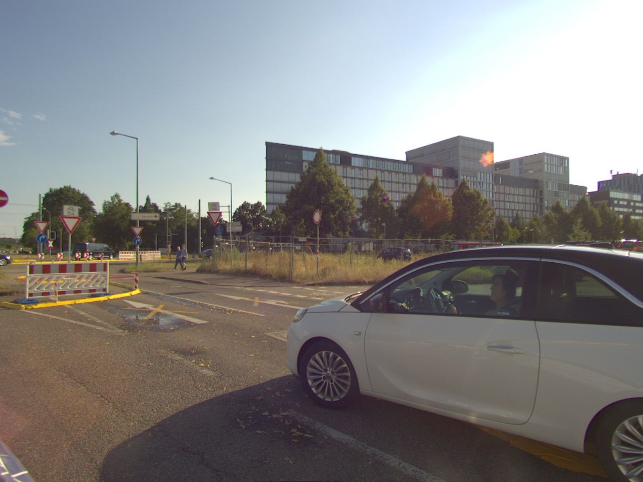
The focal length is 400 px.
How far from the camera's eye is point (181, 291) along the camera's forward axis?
14.7 meters

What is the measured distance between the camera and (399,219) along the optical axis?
66.0 m

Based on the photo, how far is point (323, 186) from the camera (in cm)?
5218

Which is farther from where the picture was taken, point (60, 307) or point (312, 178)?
point (312, 178)

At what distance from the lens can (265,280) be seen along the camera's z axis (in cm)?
1823

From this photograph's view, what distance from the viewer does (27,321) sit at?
8.33 m

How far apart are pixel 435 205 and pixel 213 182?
3425 cm

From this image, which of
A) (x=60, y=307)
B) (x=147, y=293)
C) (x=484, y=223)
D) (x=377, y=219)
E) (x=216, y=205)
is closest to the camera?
(x=60, y=307)

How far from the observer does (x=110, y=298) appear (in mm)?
11679

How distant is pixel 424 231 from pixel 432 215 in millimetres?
2739

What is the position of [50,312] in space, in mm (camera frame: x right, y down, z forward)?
(-6571, 1691, 9476)

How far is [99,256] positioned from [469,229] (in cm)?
5504

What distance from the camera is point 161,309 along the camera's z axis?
10157mm

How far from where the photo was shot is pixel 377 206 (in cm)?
5894

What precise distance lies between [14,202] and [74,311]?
568 centimetres

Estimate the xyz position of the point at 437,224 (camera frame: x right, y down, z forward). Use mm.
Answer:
(17709, -2418, 61756)

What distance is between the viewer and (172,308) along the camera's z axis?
1031cm

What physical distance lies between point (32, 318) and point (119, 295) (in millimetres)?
4858

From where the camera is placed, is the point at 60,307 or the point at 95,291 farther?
the point at 95,291

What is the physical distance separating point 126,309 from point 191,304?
166 centimetres

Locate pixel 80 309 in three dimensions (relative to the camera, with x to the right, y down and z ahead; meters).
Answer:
(-6.24, 1.72, 10.13)

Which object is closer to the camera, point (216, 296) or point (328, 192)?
point (216, 296)

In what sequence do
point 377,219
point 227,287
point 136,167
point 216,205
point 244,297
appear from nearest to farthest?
1. point 244,297
2. point 227,287
3. point 216,205
4. point 136,167
5. point 377,219
